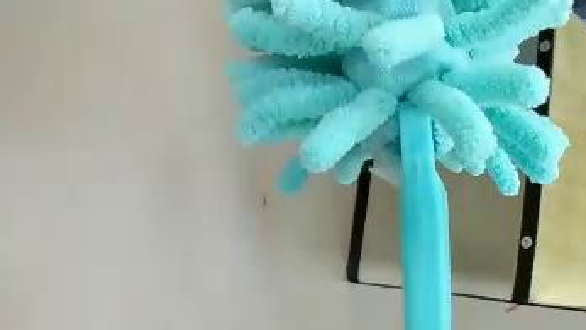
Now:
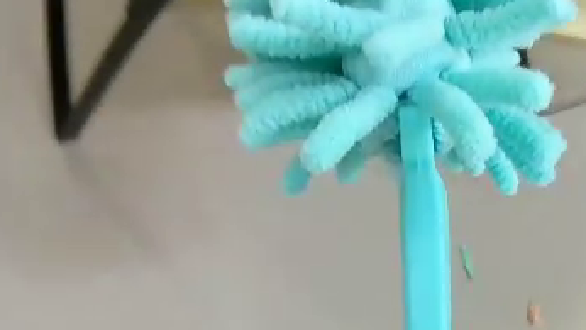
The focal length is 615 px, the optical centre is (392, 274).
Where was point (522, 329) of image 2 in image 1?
out of view
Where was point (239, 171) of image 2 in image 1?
hidden
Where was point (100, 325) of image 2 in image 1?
out of view
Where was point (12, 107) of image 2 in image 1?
[330, 244]
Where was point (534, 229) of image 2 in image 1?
out of view
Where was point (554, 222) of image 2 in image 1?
out of view
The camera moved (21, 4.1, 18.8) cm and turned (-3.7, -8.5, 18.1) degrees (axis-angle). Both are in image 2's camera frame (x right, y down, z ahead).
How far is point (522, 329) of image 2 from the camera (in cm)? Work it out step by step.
Match in image 1: out of view, so can't triangulate
Depth by eye ≈ 50.0 cm
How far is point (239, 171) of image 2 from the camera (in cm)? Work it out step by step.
Match in image 1: hidden, so can't triangulate
Depth by eye ≈ 35.4 cm
